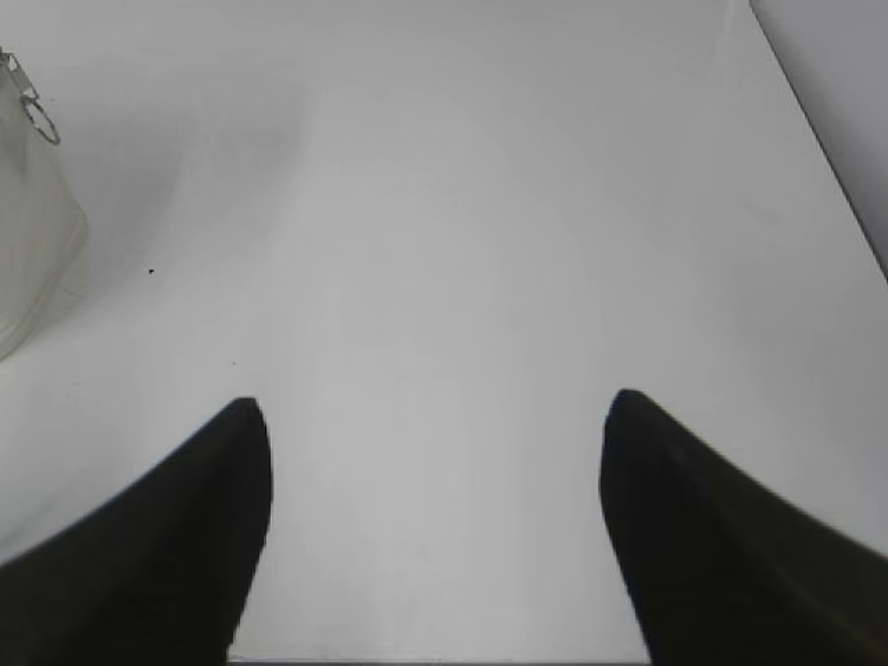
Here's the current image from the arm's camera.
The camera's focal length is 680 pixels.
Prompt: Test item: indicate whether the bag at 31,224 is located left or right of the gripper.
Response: Left.

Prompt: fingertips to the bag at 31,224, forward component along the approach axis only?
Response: Roughly 252 millimetres.

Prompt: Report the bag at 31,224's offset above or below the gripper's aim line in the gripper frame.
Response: 36 millimetres down.

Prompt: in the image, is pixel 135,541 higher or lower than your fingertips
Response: Lower.

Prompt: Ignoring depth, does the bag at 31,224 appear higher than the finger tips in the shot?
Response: Yes.

